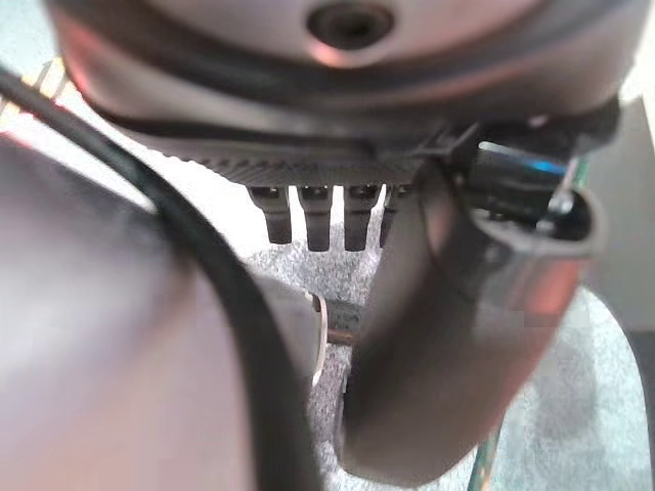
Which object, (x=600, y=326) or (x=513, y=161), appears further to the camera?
(x=600, y=326)

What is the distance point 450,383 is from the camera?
2.73 inches

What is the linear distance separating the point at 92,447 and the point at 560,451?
658 mm

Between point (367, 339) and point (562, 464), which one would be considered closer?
point (367, 339)

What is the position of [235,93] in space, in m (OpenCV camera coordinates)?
(-0.018, -0.028, 0.053)

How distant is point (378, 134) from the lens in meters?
0.058

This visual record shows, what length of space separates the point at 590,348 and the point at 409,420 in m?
0.629

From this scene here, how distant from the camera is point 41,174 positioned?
10.3 centimetres

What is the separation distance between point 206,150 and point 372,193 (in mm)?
63

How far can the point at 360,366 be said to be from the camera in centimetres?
8.9

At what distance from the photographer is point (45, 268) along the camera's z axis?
0.289ft

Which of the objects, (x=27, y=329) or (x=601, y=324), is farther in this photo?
(x=601, y=324)

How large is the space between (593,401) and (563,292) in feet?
2.138

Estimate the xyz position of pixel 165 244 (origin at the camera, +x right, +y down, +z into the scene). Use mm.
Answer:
(-64, -5, 111)

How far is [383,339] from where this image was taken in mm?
78

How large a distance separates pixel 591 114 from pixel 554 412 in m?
0.631

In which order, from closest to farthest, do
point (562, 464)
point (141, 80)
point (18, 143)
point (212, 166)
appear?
point (141, 80) < point (212, 166) < point (18, 143) < point (562, 464)

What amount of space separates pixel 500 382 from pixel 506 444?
580mm

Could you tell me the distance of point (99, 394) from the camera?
0.083 metres

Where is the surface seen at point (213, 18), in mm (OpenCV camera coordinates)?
(-19, -35, 44)

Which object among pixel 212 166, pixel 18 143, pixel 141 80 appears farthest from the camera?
pixel 18 143

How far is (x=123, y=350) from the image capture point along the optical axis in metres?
0.090

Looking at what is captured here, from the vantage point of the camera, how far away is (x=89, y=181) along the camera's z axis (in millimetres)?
115
